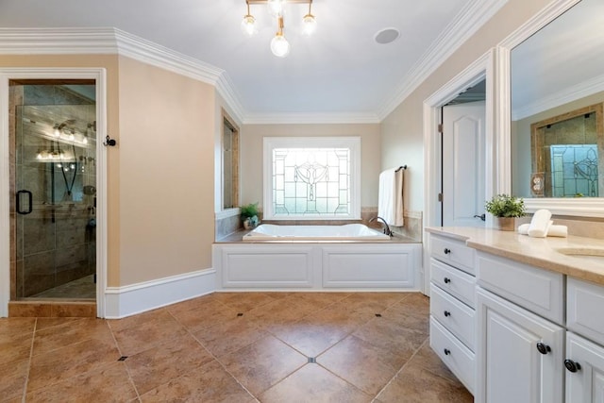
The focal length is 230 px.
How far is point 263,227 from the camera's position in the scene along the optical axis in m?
3.33

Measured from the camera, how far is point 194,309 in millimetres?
2201

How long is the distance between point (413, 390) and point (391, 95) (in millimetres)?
3071

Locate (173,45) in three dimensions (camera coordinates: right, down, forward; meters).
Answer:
(-1.17, -1.41, 2.12)

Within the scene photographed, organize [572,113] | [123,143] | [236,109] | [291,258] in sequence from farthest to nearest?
[236,109] → [291,258] → [123,143] → [572,113]

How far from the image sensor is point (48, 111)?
2510 mm

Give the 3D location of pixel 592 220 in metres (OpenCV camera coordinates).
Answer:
(1.35, 0.09, 1.08)

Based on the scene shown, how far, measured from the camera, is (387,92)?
303cm

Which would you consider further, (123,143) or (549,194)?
(123,143)

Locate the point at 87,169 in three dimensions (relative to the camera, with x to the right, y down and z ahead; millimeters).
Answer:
(-2545, -380, 2764)

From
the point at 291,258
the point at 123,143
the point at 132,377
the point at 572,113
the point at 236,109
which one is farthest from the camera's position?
the point at 236,109

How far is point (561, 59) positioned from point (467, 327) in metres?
1.45

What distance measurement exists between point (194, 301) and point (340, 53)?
2802 mm

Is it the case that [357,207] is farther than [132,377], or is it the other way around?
[357,207]

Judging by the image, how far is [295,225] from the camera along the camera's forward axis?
3.80 meters

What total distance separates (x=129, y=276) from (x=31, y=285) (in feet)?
3.68

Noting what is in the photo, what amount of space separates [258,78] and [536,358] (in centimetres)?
298

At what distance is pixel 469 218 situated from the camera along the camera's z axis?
2254mm

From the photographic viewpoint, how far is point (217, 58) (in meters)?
2.30

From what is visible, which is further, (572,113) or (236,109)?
(236,109)

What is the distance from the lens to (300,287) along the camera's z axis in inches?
102

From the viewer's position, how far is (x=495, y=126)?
1.52m

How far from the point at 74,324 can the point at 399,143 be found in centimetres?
382
